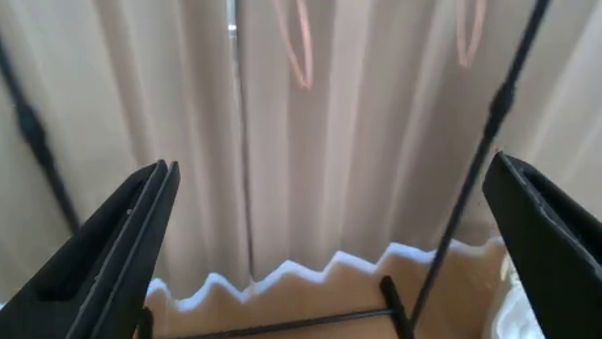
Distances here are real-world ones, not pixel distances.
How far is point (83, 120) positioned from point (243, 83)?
1.131ft

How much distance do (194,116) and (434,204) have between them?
788mm

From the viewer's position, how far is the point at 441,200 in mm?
1307

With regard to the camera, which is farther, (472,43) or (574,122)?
(574,122)

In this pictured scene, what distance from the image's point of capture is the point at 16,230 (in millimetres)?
1059

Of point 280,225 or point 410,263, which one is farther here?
point 410,263

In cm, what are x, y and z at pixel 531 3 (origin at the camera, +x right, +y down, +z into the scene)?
(48.3, -34.9, 90.4)

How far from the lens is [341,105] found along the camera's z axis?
99.5cm

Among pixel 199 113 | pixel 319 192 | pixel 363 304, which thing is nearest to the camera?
pixel 199 113

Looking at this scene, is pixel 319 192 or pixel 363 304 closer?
pixel 319 192

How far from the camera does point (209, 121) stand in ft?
3.109

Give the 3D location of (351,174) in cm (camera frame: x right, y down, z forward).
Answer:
(14.4, 1.5, 120.6)

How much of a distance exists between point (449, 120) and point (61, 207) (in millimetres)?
917

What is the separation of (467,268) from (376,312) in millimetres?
398

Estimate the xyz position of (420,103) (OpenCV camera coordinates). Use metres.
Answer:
(0.282, -0.156, 1.010)

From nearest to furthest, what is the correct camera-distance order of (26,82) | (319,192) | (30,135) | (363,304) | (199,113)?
(30,135)
(26,82)
(199,113)
(319,192)
(363,304)

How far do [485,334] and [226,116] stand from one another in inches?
36.52

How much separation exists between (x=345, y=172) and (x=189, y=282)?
1.916 feet

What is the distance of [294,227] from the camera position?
1282 mm

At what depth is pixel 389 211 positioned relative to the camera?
1253 millimetres

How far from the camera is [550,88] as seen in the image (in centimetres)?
107.6

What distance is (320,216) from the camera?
1204mm

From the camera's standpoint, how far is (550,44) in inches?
39.59
